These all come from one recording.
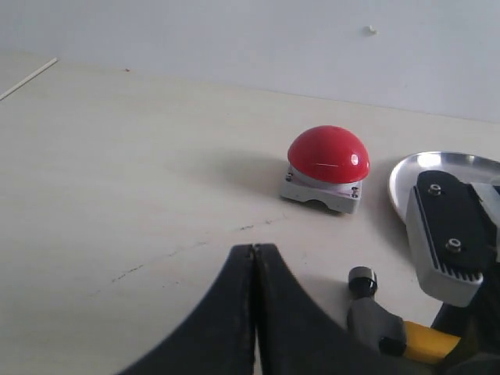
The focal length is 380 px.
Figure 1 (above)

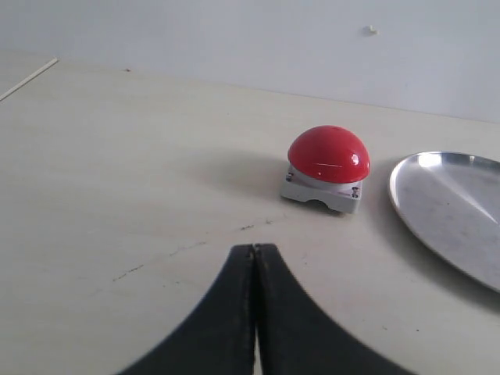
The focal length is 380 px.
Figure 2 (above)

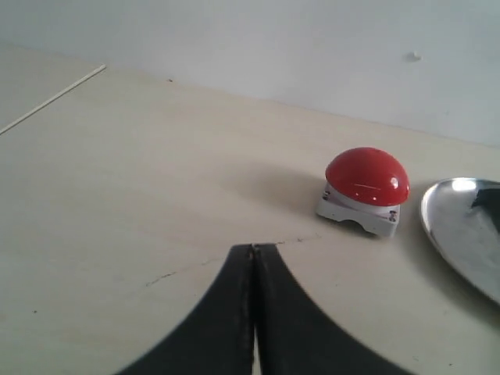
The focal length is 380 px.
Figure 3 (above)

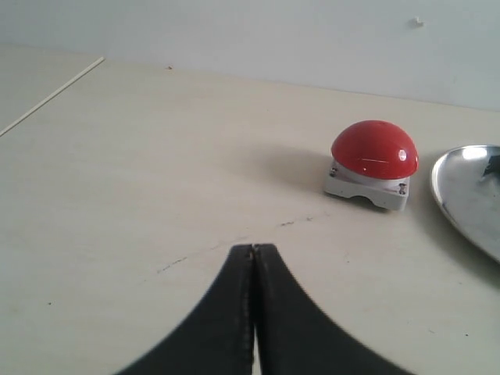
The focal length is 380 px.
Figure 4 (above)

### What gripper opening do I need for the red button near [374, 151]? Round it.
9 centimetres

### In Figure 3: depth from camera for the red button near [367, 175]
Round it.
41 centimetres

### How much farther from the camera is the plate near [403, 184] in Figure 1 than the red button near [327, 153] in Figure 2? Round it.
7 centimetres

